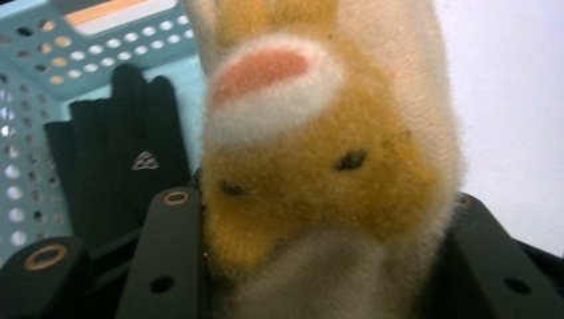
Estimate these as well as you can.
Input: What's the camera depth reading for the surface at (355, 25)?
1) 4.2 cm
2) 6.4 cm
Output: 2
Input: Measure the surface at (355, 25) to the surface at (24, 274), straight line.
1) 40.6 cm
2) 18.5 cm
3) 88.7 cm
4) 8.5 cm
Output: 4
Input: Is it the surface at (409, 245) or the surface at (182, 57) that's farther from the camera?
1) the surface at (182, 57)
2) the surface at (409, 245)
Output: 1
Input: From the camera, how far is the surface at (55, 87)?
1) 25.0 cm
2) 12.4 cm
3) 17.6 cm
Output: 1
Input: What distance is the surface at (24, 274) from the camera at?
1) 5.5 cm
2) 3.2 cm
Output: 1
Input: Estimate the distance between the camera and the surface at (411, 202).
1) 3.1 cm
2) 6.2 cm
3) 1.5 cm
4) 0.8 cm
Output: 2
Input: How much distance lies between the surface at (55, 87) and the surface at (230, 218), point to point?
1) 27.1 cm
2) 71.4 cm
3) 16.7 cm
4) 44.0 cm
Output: 1
